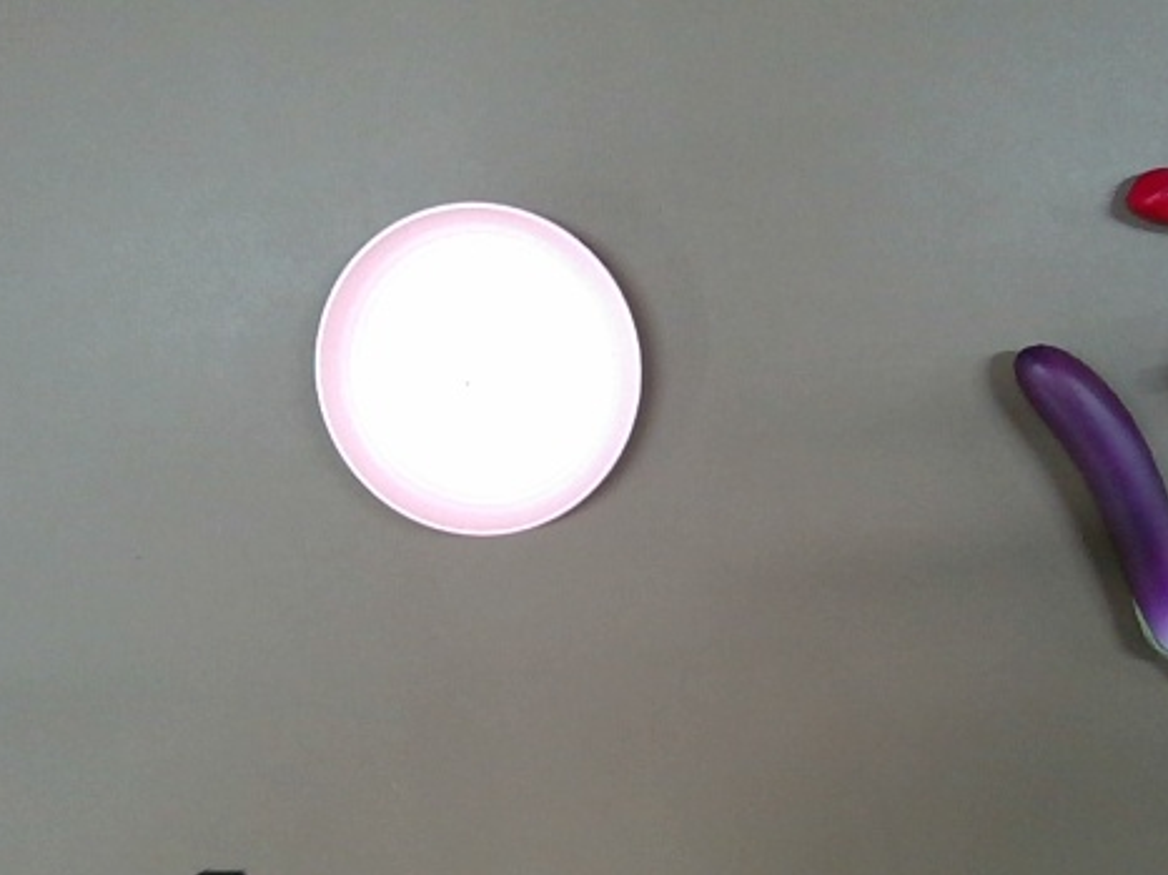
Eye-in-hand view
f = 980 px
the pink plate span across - 19.7 cm
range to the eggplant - 58.6 cm
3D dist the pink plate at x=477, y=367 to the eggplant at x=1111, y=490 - 39.3 cm
